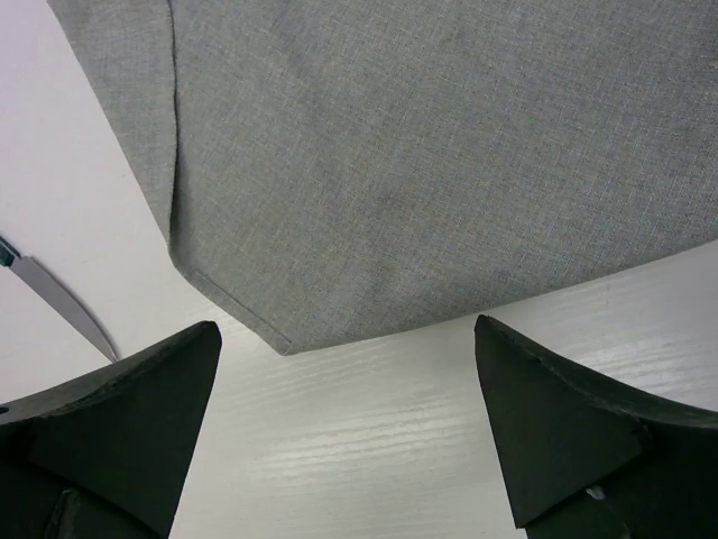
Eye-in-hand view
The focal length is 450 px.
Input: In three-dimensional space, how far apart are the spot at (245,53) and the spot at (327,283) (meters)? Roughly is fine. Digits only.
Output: 0.15
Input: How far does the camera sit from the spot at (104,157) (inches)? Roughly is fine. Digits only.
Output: 12
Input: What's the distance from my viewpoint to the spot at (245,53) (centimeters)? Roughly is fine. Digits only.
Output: 27
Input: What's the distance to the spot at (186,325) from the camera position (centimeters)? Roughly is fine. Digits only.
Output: 29
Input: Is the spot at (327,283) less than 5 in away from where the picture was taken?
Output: No
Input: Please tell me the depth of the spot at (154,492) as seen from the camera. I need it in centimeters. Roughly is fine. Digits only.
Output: 10
